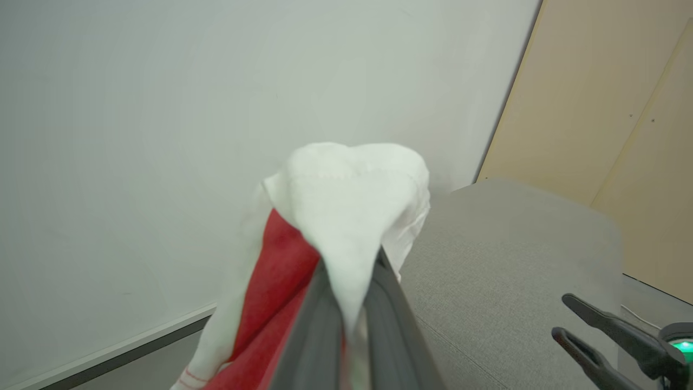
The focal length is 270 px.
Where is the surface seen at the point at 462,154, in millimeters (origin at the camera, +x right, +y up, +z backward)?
(614, 277, -1410)

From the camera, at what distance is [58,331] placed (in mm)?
470

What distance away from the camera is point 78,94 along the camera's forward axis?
1.228 ft

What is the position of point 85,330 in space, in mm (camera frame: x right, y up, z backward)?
(-530, -253, -503)

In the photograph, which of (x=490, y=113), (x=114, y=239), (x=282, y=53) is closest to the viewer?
(x=114, y=239)

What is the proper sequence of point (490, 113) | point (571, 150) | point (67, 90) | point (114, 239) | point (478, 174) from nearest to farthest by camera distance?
1. point (67, 90)
2. point (114, 239)
3. point (571, 150)
4. point (490, 113)
5. point (478, 174)

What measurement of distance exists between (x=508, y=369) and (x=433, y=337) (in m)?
0.109

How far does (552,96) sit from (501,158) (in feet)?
1.253

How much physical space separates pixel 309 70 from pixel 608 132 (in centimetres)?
133.1

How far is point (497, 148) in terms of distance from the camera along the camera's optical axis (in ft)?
4.926

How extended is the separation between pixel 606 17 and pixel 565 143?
0.538 metres

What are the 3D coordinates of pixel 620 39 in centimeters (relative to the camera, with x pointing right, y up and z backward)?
(112.7, 68.6, -101.2)

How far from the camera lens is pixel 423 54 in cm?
86.3

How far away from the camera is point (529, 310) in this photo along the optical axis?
0.445 m

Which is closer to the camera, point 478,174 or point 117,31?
point 117,31

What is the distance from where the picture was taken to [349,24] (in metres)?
0.640

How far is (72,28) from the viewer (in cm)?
34.3

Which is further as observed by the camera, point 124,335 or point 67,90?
point 124,335

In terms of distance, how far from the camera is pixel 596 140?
3.782ft

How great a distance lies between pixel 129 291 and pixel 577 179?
5.709ft

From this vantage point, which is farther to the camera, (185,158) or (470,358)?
(185,158)

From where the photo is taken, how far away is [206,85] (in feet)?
1.607

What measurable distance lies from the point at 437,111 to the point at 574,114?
28.10 inches
